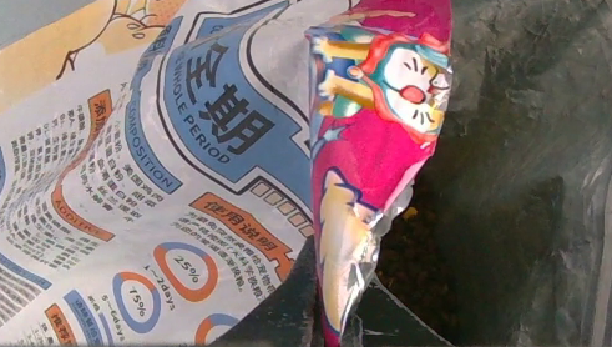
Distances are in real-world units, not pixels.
Going straight from the spot at pixel (323, 239) to the spot at pixel (297, 276) covers 0.8 inches.
Of the spot at pixel (323, 239) and the spot at pixel (119, 277), the one farther from the camera is the spot at pixel (119, 277).
Straight-line distance, the spot at pixel (109, 239) to the spot at pixel (11, 239): 2.0 inches.
Of the spot at pixel (11, 239) and the spot at pixel (297, 276), the more distant from the viewpoint is the spot at pixel (11, 239).
